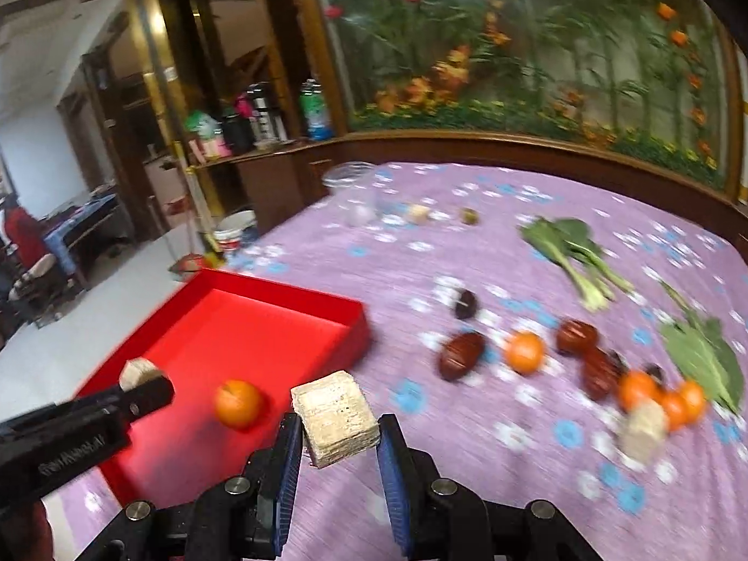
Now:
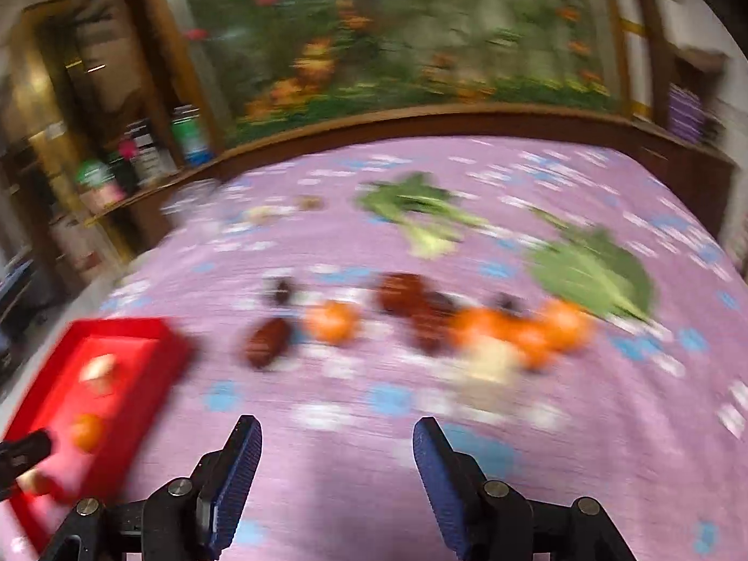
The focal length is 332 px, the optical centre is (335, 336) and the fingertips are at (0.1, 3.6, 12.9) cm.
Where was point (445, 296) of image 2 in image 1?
[613, 352]
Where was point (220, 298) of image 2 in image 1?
[387, 290]
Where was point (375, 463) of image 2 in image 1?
[556, 487]
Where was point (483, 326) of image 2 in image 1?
[643, 388]
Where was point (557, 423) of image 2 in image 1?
[673, 479]
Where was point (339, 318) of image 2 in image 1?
[535, 350]
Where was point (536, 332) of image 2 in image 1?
[676, 403]
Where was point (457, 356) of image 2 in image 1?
[617, 408]
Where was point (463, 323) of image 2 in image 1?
[629, 381]
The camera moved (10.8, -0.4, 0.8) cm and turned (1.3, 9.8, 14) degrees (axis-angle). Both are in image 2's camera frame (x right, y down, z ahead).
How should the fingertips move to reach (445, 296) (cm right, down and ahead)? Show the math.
In image 1: (613, 352)
Lens distortion: too large to triangulate
Estimated depth ≈ 23.1 cm
Right of the camera ≈ 7.9 cm
Down from the camera ≈ -2.9 cm
From the fingertips = (right, down, depth) − fingertips = (7.9, -2.9, 23.1) − (0.1, 3.6, 12.9) = (7.8, -6.5, 10.2) cm
If I closed now, would that point be between the fingertips? no
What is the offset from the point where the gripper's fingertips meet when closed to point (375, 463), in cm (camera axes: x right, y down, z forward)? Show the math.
In image 1: (556, 487)
Lens distortion: too large to triangulate
Estimated depth ≈ 17.4 cm
Right of the camera ≈ 2.2 cm
Down from the camera ≈ 7.1 cm
From the fingertips = (right, down, depth) − fingertips = (2.2, 7.1, 17.4) − (0.1, 3.6, 12.9) = (2.1, 3.5, 4.5) cm
If I closed now, would that point be between the fingertips? no
